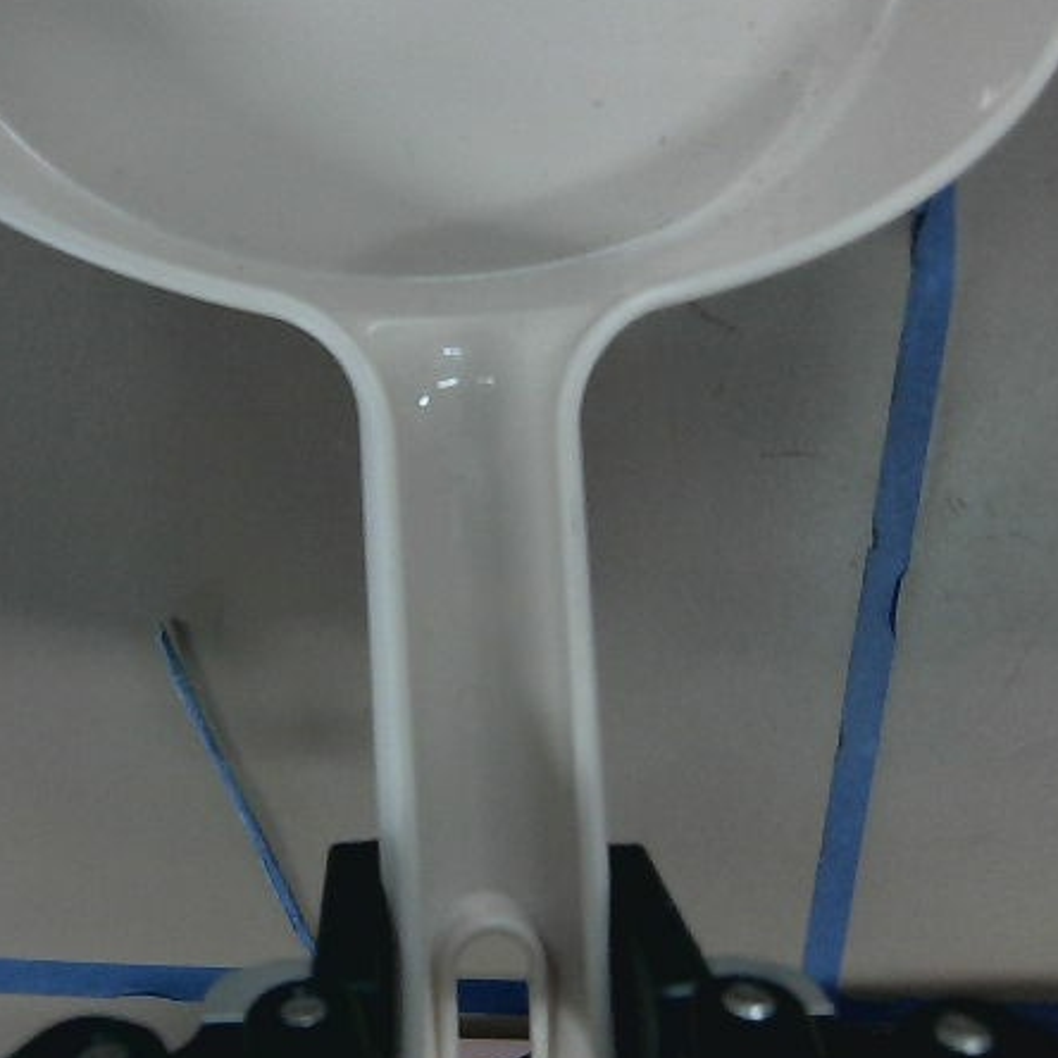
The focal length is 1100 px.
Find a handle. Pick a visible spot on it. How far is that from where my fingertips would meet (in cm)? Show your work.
Where the fingertips would meet: pixel (487, 917), depth ≈ 16.0 cm
Handle: pixel (487, 761), depth ≈ 14.7 cm
Ahead = object depth - fingertip depth = 14.7 - 16.0 = -1.3 cm
Right of the fingertips ≈ -0.1 cm
Down from the fingertips ≈ -2.5 cm
Distance = √(ahead² + right² + down²) = √((-1.3)² + (-0.1)² + (-2.5)²) = 2.8 cm
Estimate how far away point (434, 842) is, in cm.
14.4
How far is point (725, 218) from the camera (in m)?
0.198
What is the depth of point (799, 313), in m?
0.241
